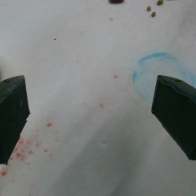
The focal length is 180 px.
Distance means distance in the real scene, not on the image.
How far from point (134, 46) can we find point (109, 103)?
61mm

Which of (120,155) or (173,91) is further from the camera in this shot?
(120,155)

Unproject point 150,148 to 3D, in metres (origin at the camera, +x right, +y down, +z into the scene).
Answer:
(0.035, 0.034, 0.123)

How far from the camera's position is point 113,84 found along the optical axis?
0.151 m

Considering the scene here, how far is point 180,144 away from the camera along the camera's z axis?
3.57 inches

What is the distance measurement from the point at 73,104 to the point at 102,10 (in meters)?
0.114

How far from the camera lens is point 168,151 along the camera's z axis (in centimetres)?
12.1

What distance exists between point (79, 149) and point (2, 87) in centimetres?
7.0

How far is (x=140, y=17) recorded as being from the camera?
0.592ft

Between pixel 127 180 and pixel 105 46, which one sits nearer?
pixel 127 180

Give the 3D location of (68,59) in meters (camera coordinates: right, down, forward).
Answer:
(-0.030, -0.038, 0.172)

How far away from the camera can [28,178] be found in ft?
0.414

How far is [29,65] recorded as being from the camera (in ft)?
0.584

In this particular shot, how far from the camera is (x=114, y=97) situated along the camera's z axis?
14.5 centimetres

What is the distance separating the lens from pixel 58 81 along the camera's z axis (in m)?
0.162

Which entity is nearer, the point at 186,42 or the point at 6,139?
the point at 6,139

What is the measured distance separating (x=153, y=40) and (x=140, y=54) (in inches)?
0.75
